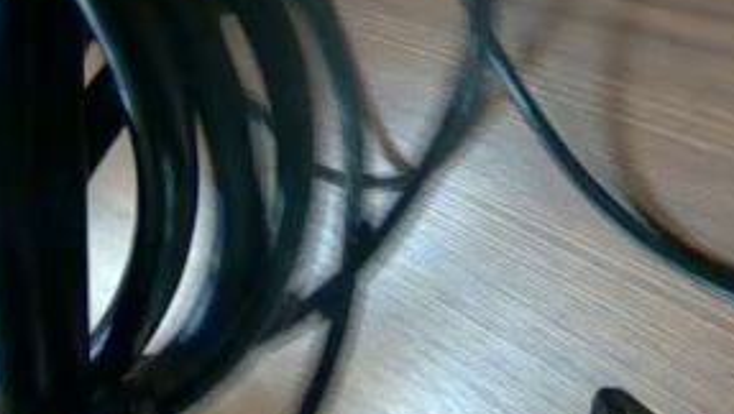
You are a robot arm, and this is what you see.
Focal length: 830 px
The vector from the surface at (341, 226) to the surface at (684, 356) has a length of 14.3 centimeters.
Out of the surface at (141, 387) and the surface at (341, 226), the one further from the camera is the surface at (341, 226).
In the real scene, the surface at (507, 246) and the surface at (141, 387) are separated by 19.3 centimeters, point to point.
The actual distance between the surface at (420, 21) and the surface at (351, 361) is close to 14.9 centimeters.
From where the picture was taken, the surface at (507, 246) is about 27.2 centimeters away.
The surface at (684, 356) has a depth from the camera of 22.9 centimeters.
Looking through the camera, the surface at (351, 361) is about 35.5 centimeters away.
